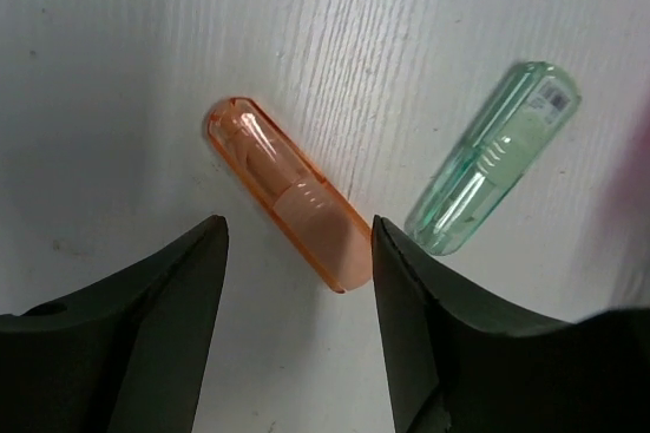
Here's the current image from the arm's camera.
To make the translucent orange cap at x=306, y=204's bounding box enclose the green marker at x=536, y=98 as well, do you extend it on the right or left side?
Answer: Right
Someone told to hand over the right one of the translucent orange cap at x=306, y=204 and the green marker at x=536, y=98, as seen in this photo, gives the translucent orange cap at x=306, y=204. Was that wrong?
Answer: Yes
